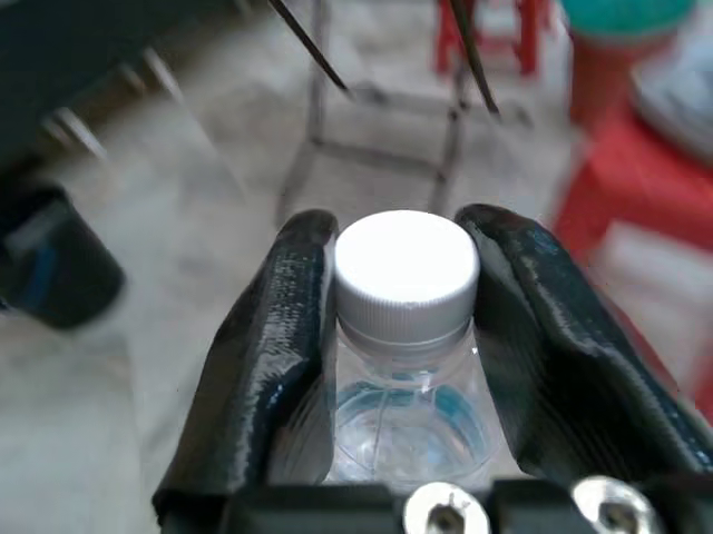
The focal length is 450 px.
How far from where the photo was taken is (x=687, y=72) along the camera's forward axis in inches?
22.36

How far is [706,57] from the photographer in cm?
57.6

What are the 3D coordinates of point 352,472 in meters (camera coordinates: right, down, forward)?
(0.000, 0.049, 0.105)

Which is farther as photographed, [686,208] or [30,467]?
[30,467]

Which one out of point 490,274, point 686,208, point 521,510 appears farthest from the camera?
point 686,208

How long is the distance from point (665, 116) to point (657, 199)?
4.45 inches

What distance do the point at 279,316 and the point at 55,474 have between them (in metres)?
1.103

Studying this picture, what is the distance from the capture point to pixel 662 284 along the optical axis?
2.953 ft

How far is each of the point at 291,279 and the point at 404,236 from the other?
27 mm

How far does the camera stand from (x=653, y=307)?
2.888 feet

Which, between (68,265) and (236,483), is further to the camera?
(68,265)

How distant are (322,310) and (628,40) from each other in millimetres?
1219

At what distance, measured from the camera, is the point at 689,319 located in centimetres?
85.6

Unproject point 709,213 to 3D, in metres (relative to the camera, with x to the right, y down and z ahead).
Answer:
(0.382, -0.052, 0.484)

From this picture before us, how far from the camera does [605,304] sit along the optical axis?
6.1 centimetres

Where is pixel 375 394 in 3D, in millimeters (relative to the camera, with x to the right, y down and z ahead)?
(4, 26, 90)

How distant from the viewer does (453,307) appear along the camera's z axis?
76mm

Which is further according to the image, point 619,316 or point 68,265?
point 68,265

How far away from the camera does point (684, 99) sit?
0.540 meters

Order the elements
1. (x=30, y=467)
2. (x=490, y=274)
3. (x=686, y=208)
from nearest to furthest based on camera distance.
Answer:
(x=490, y=274) < (x=686, y=208) < (x=30, y=467)

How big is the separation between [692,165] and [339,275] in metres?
0.603

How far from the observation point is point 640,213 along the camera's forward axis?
528mm
